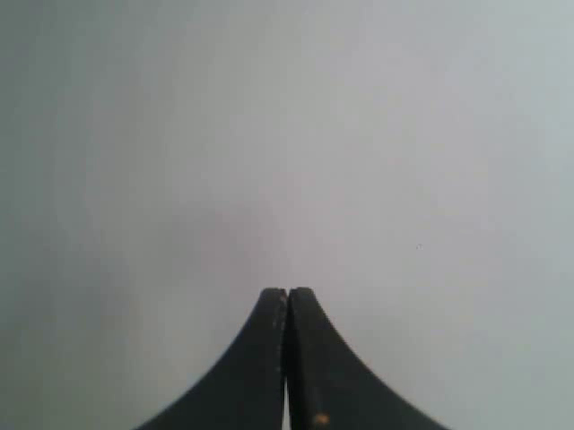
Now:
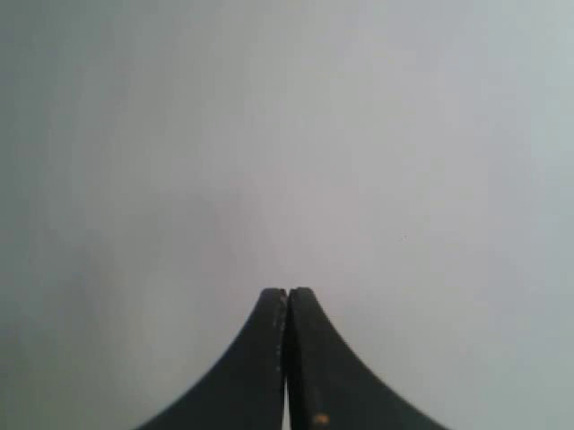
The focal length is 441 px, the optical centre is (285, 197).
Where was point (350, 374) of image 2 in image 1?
on the gripper
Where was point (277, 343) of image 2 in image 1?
on the gripper
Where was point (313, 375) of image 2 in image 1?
on the gripper
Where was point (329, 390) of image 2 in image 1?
on the gripper
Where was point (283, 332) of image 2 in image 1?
on the gripper
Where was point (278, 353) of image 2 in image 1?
on the gripper
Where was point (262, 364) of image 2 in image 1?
on the gripper
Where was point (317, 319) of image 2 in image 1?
on the gripper
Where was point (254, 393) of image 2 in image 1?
on the gripper
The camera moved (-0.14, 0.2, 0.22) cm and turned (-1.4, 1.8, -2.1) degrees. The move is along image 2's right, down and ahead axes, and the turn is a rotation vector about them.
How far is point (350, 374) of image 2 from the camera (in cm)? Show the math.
Match in image 1: it moves with the camera, so can't triangulate
Depth ≈ 7.6 cm
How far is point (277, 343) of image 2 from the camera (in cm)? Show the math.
Match in image 1: it moves with the camera, so can't triangulate
Depth ≈ 8.7 cm
